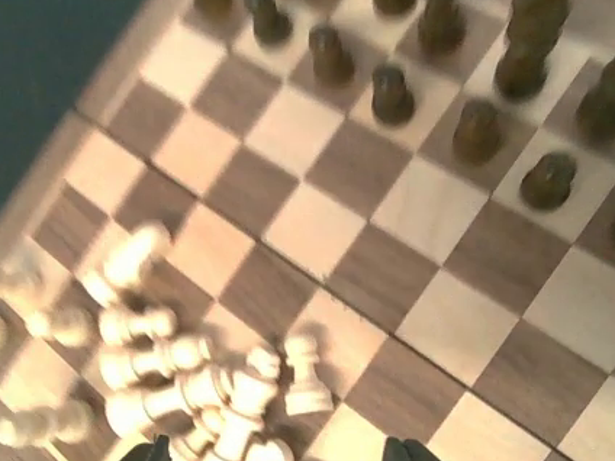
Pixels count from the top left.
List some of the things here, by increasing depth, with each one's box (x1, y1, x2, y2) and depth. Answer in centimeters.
dark brown chess piece: [519, 152, 577, 212], 17.2 cm
dark brown chess piece: [453, 99, 503, 164], 18.1 cm
white chess piece: [284, 333, 334, 416], 18.9 cm
dark brown chess piece: [371, 64, 415, 126], 19.3 cm
dark brown chess piece: [309, 25, 355, 87], 20.7 cm
white chess piece: [99, 335, 213, 390], 21.2 cm
white chess piece: [99, 306, 177, 345], 21.7 cm
white chess piece: [103, 220, 171, 288], 21.9 cm
white chess piece: [26, 306, 97, 348], 22.6 cm

